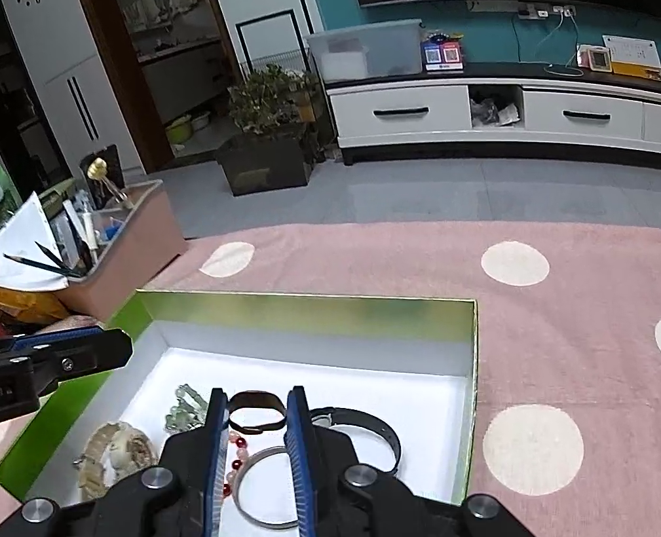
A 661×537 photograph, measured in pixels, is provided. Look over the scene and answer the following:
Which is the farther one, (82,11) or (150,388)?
(82,11)

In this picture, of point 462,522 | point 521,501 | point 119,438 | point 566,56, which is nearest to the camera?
point 462,522

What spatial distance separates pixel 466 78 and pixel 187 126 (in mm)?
2403

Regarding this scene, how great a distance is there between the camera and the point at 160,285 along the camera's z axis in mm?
463

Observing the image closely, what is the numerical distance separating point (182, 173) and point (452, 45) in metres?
1.73

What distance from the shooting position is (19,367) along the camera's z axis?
0.10 m

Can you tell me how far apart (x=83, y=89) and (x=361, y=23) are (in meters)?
1.90

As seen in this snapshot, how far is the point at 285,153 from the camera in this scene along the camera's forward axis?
1682 mm

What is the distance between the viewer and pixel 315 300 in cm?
27.3

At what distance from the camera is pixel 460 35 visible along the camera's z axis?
1.54 meters

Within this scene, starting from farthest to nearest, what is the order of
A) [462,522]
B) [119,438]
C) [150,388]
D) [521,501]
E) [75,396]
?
1. [150,388]
2. [75,396]
3. [119,438]
4. [521,501]
5. [462,522]

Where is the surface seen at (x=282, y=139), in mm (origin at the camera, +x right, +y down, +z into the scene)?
(-190, -553, 1652)

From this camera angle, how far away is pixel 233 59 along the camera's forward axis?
1917mm

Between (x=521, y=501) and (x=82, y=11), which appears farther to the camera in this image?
(x=82, y=11)

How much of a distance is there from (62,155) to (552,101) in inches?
128.72

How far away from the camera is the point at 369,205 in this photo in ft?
4.95

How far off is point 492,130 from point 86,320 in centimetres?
166.0

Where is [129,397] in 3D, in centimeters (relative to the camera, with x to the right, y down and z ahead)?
(-17.2, 11.2, 30.5)

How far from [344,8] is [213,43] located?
226.3 centimetres

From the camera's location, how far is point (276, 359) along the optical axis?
32.3 centimetres

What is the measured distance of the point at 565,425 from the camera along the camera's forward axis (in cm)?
22.8

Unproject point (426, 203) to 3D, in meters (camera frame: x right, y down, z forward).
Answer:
(0.359, -0.240, 1.450)
